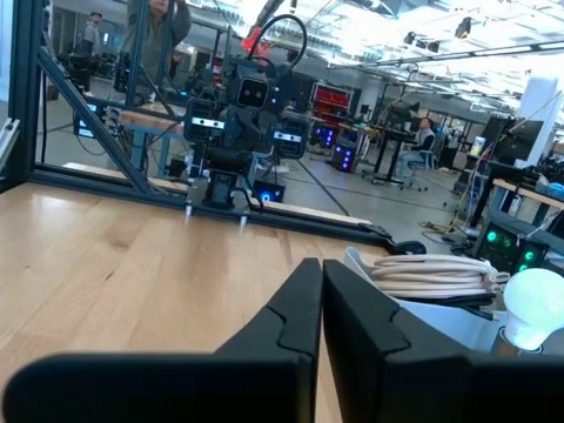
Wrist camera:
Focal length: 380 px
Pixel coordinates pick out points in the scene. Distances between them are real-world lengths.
est. distance pixel (369, 390) to pixel (517, 230)	3.88 metres.
spatial distance pixel (377, 114) to pixel (474, 25)	1.54 metres.
pixel (377, 114) depth (from camera)	4.91 metres.
pixel (517, 230) z distance from camera	3.34 metres.
pixel (32, 68)/pixel (369, 390) farther from lens	Pixel (32, 68).
farther from camera (pixel (225, 232) vs pixel (455, 243))	Pixel (455, 243).
